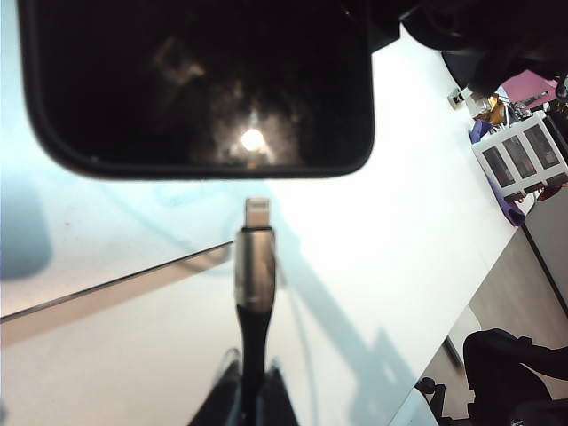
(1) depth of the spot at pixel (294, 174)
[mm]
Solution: approximately 97 mm
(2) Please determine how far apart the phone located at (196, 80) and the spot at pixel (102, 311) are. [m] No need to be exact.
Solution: approximately 0.17 m
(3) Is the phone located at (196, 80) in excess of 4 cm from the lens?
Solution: yes
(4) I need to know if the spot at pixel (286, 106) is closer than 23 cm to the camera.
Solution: yes
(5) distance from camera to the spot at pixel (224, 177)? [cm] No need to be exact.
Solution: approximately 9 cm
